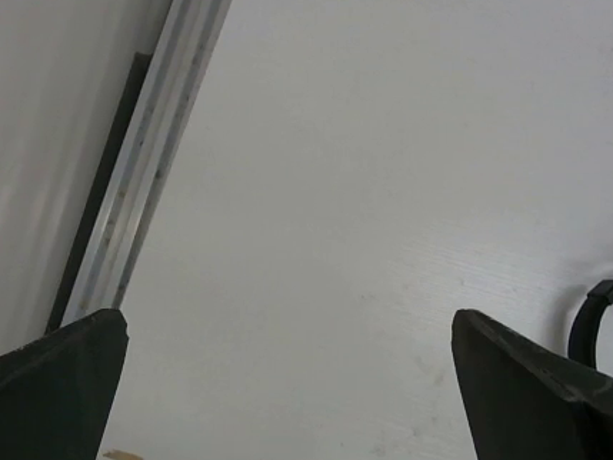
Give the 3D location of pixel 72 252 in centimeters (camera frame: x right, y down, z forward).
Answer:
(-21.2, 2.0, 50.9)

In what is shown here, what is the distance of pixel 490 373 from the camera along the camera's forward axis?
11.7cm

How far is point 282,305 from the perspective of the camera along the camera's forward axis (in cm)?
48.4

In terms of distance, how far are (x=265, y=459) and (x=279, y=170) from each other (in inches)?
9.87

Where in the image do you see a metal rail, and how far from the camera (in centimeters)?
(150, 125), 53.1 centimeters

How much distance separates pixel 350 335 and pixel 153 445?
0.19 meters

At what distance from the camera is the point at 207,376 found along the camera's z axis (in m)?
0.47

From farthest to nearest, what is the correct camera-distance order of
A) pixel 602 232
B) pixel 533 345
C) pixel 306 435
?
pixel 602 232 → pixel 306 435 → pixel 533 345

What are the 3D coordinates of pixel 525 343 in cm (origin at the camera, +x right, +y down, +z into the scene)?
(4.4, 2.3, 11.0)

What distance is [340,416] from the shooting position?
46.2cm

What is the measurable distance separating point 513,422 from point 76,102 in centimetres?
47.1

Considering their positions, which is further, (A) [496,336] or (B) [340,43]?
(B) [340,43]

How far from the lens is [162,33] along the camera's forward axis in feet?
1.86

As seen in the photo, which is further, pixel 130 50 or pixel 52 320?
pixel 130 50

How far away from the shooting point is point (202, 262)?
0.49m

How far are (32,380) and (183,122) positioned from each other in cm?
45.3

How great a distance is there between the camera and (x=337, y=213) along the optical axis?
50.6 centimetres

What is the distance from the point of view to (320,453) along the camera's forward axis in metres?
0.45
